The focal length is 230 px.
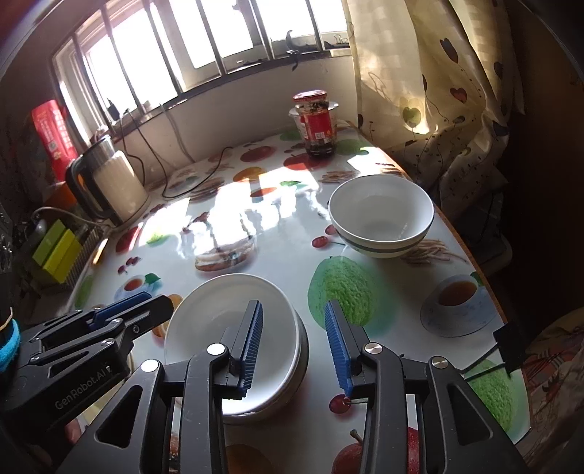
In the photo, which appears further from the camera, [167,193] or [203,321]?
[167,193]

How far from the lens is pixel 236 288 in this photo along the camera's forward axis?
0.540 feet

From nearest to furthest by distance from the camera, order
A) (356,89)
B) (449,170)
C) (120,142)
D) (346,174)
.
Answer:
(346,174) < (449,170) < (356,89) < (120,142)

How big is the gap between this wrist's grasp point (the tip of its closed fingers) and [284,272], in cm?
13.6

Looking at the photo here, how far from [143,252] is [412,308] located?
45.2cm

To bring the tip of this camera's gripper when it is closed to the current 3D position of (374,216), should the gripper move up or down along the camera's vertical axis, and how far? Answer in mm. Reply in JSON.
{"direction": "up", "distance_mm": 74}

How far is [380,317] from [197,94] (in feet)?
2.232

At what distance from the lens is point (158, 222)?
0.430 metres

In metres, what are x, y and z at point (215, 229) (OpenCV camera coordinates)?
(-0.125, -0.031, 0.355)

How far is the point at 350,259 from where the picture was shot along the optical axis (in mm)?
253

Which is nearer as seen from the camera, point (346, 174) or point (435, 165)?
point (346, 174)

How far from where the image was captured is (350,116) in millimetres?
579

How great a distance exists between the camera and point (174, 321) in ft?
0.521

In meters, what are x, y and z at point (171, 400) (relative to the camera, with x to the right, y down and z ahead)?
(-0.044, 0.056, 0.058)

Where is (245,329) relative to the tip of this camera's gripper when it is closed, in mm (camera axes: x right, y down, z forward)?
(-21, -2, -39)

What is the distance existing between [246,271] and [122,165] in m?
0.461

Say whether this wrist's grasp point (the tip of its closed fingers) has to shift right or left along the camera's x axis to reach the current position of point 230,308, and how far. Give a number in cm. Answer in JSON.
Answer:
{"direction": "left", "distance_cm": 4.8}

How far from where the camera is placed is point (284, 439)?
141mm

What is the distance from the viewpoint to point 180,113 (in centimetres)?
51.6

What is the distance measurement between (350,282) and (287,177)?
25.4 centimetres

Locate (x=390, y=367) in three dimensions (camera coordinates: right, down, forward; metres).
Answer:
(0.033, 0.041, 0.063)

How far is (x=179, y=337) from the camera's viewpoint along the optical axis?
0.509 ft

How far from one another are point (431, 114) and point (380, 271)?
17.02 inches

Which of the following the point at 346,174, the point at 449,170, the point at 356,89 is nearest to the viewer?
the point at 346,174

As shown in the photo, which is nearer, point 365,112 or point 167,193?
point 365,112

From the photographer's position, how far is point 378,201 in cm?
24.5

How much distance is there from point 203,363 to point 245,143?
657 millimetres
